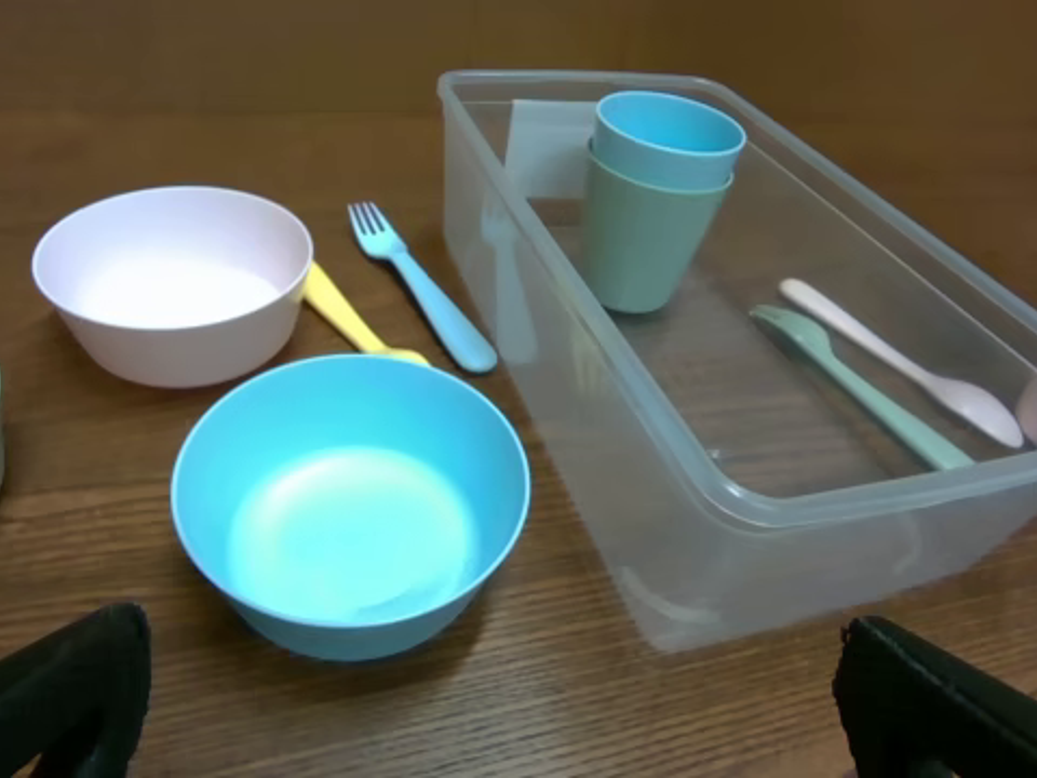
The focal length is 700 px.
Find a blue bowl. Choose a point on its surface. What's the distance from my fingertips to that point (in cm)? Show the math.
Where the fingertips would meet: at (491, 639), depth ~ 9.5 cm
Blue bowl: at (348, 498), depth ~ 28.1 cm
Forward = object depth - fingertip depth = 28.1 - 9.5 = 18.6 cm
Right of the fingertips ~ -5.9 cm
Down from the fingertips ~ 0.9 cm
Total distance = sqrt(forward**2 + right**2 + down**2) = sqrt(18.6**2 + (-5.9)**2 + 0.9**2) = 19.5 cm
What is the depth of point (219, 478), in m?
0.254
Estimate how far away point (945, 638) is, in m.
0.276
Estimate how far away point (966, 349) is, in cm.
28.7
